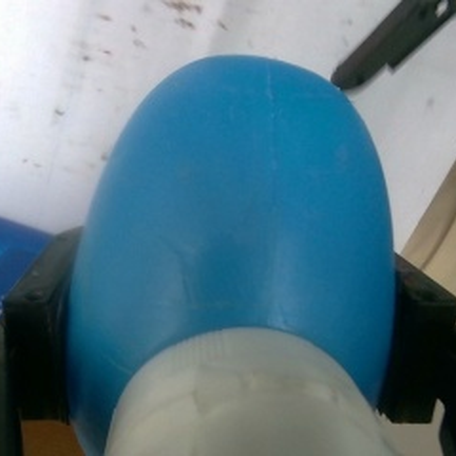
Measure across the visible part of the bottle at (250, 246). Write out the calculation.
True size: about 5.8 cm
Edges: (75, 263), (389, 234)
Size in pixels = sqrt((389 - 75)^2 + (263 - 234)^2) = 315 px
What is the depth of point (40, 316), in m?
0.073
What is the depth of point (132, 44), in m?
0.308
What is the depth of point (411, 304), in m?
0.074
